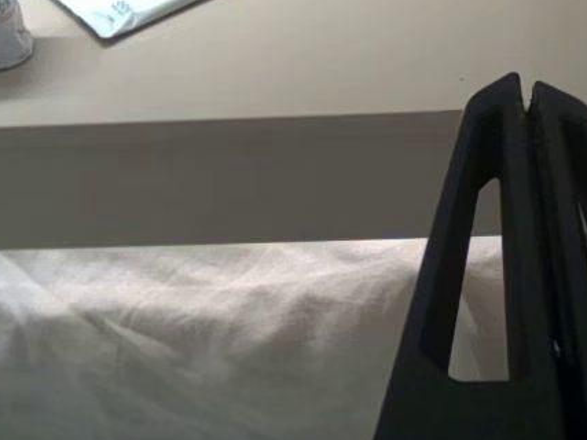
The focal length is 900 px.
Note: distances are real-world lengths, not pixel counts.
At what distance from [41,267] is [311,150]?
0.467 meters

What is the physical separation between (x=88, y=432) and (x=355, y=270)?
299 mm

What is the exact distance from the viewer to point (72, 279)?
2.854ft

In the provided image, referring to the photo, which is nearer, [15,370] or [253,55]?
[253,55]

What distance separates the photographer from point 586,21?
0.495 metres

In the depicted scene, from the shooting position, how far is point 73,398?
872mm

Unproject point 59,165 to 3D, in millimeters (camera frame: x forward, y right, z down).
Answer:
(523, -126, -31)

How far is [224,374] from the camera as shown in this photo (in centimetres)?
81.9

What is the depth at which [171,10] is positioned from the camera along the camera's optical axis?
0.570 m

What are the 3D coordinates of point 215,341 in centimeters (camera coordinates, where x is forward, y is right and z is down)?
(81.5, -6.4, 10.5)

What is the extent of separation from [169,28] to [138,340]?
36.0cm

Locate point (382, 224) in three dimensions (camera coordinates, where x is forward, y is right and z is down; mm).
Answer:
(524, 53, 3)

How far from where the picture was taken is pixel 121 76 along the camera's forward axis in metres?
0.529

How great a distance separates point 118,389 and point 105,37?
0.401 metres

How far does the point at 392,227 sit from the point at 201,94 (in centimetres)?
13.2

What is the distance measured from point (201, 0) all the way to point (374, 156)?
0.567ft

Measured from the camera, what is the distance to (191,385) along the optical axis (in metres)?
0.832

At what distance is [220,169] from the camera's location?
0.508m

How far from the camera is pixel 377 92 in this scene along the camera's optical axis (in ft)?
1.572
